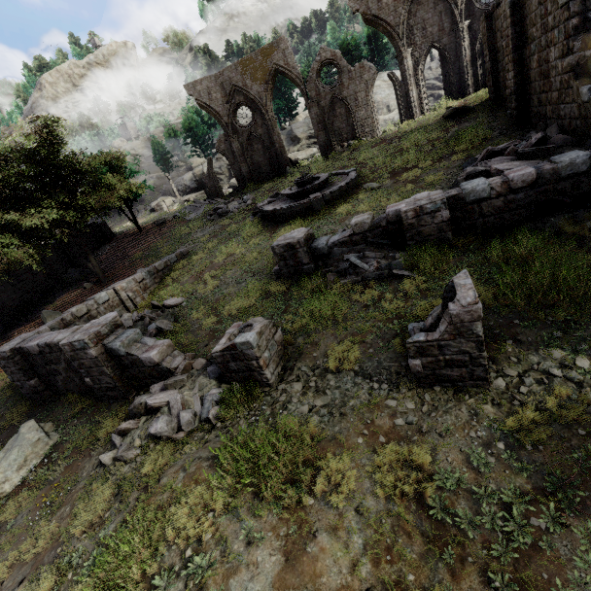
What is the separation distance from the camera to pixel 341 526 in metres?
4.60

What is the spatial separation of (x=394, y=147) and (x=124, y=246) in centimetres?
2381

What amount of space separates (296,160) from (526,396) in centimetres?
3290

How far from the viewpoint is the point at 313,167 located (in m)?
26.0

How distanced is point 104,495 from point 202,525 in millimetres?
3017

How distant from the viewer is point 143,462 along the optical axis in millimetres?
6673

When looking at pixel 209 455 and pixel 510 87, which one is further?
pixel 510 87

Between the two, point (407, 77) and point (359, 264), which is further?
point (407, 77)

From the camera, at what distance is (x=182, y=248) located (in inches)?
856

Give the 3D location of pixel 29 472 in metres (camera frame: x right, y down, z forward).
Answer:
(-7.83, 5.23, 9.19)

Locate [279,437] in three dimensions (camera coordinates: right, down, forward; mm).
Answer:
(-296, 2641, 5743)

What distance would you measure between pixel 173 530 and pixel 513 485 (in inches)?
207

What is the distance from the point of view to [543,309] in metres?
6.63

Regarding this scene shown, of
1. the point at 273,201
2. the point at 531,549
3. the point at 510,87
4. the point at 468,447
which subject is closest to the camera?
the point at 531,549

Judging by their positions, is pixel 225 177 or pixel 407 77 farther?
pixel 225 177

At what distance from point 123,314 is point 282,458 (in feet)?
38.6

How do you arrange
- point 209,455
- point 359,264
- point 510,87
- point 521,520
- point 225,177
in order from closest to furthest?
1. point 521,520
2. point 209,455
3. point 359,264
4. point 510,87
5. point 225,177

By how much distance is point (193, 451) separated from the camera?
21.2ft

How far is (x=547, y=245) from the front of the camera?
25.4 ft

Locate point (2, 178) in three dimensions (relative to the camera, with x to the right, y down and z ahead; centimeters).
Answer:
(-1526, -610, 1641)

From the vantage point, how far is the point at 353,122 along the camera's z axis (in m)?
26.9

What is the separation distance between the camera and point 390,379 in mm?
6686

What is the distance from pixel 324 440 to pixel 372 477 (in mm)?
1086
